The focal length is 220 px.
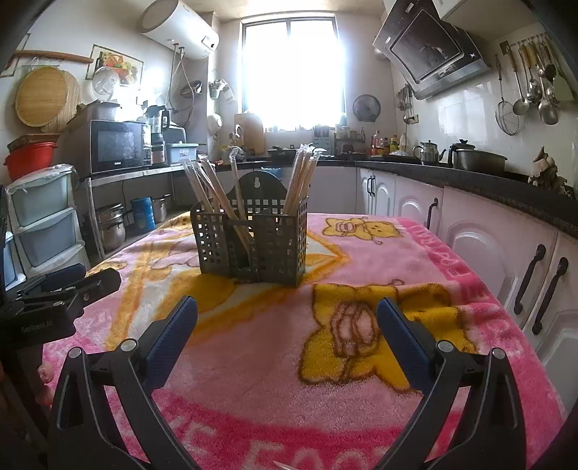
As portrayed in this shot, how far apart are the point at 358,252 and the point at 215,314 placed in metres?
0.288

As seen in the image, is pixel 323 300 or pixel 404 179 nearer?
pixel 323 300

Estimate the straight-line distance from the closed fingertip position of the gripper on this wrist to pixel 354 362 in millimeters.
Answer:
118

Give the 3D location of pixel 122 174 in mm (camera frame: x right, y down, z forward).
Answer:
(-813, -315, 842)

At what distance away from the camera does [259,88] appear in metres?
2.065

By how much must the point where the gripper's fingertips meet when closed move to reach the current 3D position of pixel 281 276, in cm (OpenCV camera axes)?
(-0.8, 2.0, 19.2)

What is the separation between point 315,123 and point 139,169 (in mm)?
1764

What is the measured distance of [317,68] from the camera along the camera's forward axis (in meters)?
1.904

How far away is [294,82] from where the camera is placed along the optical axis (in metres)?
1.997

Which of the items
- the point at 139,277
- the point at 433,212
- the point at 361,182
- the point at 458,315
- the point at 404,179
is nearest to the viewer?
the point at 458,315

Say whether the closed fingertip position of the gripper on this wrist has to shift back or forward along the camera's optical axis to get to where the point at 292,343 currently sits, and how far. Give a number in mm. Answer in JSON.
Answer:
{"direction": "forward", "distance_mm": 85}

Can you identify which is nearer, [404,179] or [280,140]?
[404,179]

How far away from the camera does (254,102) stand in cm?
212.0

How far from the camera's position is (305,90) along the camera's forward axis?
6.592ft

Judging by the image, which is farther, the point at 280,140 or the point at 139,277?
the point at 280,140

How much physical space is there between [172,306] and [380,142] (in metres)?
1.974

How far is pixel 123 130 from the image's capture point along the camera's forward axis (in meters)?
0.810

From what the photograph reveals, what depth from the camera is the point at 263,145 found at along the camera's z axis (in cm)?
213.6

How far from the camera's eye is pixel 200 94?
68.62 inches

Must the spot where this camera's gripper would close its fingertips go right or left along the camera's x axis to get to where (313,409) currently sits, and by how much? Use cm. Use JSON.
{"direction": "right", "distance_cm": 2.0}

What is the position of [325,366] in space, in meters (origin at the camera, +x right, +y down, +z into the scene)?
(0.037, 0.121, 0.182)

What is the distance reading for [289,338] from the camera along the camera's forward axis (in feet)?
0.727

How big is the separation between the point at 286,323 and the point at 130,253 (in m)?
0.442

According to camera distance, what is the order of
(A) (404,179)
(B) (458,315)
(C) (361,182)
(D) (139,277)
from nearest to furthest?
(B) (458,315) → (D) (139,277) → (A) (404,179) → (C) (361,182)

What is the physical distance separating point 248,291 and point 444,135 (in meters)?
1.563

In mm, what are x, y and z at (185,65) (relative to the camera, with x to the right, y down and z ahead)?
(-1058, -1799, 1602)

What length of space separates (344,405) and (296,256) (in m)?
0.202
